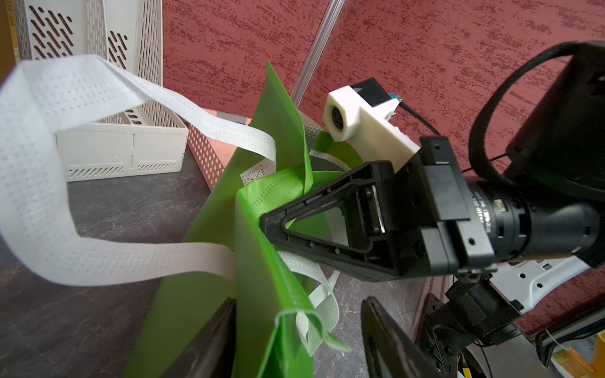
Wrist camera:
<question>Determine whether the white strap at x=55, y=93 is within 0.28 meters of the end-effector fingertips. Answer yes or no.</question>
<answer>yes</answer>
